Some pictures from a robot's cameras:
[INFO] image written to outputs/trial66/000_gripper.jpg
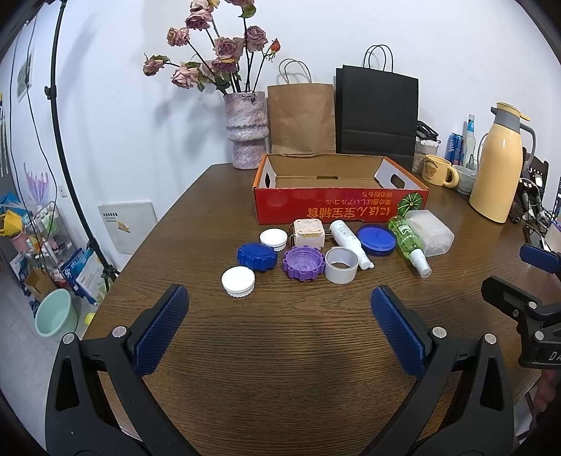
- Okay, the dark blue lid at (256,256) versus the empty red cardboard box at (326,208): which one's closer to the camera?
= dark blue lid
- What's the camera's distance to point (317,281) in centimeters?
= 26.5
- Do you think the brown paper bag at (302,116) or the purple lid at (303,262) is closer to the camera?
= purple lid
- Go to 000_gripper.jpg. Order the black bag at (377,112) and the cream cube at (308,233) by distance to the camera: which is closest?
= cream cube
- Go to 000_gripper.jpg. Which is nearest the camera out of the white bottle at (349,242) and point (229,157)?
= white bottle at (349,242)
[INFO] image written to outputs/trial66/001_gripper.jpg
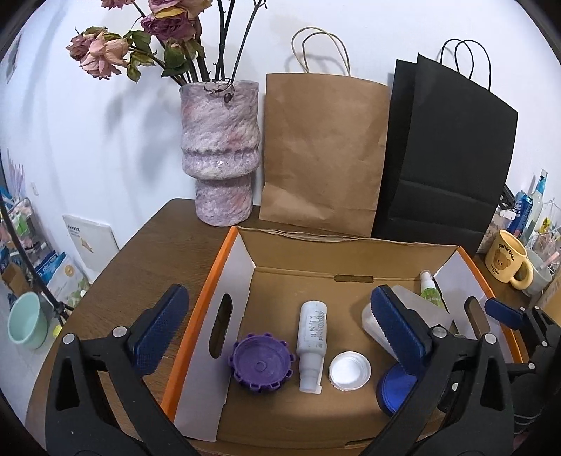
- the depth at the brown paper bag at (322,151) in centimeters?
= 32.1
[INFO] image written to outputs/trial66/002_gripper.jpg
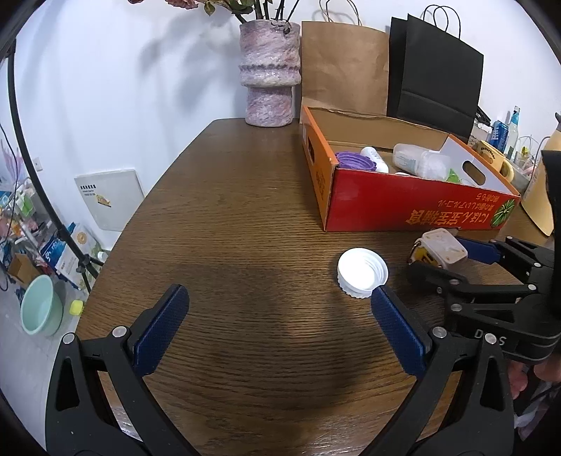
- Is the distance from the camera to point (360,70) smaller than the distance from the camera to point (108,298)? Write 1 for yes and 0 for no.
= 0
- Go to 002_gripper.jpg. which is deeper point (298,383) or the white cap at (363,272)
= white cap at (363,272)
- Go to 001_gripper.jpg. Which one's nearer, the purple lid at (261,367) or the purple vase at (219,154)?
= purple lid
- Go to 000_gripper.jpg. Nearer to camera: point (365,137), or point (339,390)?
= point (339,390)
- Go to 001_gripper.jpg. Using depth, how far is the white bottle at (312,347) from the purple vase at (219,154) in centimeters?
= 26.6
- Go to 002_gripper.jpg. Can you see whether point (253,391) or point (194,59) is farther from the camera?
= point (194,59)
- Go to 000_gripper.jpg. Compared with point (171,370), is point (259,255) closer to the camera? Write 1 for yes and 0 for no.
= 0
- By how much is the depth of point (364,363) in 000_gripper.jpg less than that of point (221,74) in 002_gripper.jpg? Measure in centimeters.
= 27.0
